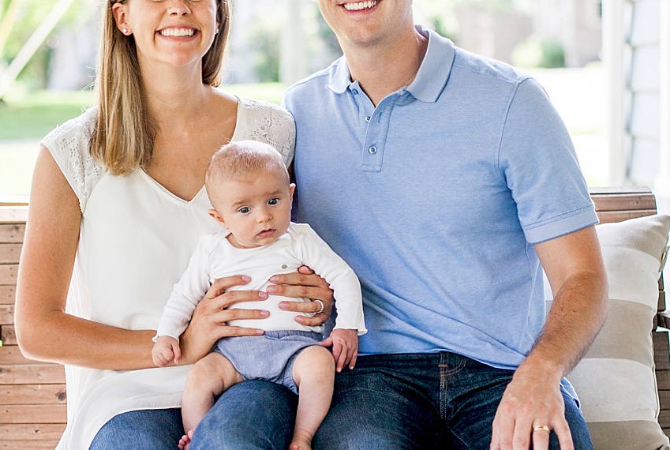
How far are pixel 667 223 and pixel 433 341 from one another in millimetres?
957

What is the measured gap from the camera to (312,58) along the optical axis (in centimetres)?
1821

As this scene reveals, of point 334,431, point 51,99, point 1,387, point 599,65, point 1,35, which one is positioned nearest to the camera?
point 334,431

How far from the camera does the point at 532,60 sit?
75.2ft

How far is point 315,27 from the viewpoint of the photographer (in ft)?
59.3

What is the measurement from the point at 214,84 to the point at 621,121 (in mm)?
3434

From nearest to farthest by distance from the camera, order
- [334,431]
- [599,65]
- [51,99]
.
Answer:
1. [334,431]
2. [51,99]
3. [599,65]

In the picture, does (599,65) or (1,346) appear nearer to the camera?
(1,346)

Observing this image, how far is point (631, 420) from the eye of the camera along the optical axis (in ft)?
8.17

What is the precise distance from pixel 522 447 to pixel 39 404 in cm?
136

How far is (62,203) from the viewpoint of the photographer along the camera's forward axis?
2234 millimetres

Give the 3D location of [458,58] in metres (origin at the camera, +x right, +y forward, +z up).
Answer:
(0.26, 2.30, 0.36)

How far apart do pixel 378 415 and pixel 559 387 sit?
352 mm

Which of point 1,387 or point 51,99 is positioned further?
point 51,99

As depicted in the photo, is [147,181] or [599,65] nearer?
[147,181]

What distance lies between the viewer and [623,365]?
2.62 metres

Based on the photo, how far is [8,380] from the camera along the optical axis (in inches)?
109

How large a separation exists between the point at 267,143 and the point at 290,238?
0.25m

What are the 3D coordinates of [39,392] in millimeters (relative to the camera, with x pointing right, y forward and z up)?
(-772, 2768, -439)

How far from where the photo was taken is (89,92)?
2.71 m

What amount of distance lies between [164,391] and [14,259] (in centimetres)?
85

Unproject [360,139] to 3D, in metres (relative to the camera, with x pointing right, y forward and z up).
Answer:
(0.05, 2.28, 0.18)

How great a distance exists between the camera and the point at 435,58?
227 centimetres
